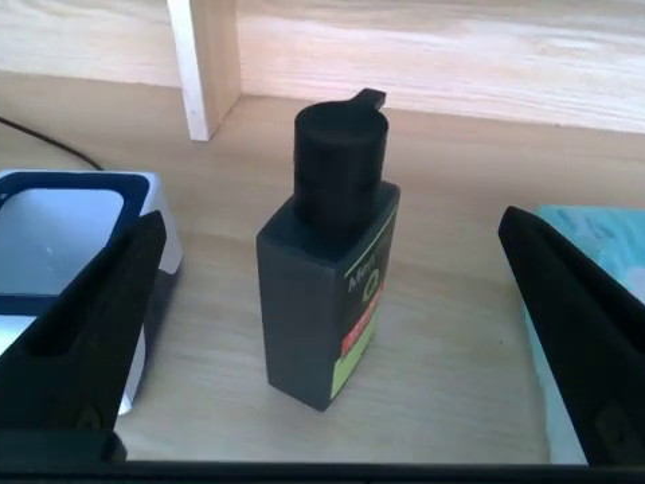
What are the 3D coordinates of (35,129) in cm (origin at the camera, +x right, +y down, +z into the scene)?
(-27.0, -10.6, 39.6)

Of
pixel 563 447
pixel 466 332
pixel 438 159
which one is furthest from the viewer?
pixel 438 159

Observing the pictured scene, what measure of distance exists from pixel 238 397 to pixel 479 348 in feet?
0.432

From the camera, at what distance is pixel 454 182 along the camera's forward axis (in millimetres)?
348

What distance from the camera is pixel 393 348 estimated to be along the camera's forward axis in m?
0.242

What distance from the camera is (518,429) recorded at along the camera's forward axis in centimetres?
21.2

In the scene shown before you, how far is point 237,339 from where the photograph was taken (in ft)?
0.796

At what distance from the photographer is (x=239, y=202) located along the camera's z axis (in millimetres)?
328

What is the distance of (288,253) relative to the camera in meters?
0.153

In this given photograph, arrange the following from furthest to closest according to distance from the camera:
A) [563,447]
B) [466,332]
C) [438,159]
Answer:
[438,159] > [466,332] > [563,447]

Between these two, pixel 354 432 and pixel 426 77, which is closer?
pixel 354 432

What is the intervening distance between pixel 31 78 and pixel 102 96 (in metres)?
0.100

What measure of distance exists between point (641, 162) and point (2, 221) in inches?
18.07

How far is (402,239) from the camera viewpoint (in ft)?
0.989

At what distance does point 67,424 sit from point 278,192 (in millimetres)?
280

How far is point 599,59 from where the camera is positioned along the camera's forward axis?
37.2cm

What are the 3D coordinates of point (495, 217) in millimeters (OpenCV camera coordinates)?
(124, -18, 321)

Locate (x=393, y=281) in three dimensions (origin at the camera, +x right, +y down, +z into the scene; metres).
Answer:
(0.043, 0.025, 0.275)

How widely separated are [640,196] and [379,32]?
24.9cm

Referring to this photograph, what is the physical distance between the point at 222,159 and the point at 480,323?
0.238 meters

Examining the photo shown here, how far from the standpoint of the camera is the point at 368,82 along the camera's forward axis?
427mm

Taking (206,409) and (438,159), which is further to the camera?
(438,159)

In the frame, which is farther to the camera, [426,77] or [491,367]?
[426,77]
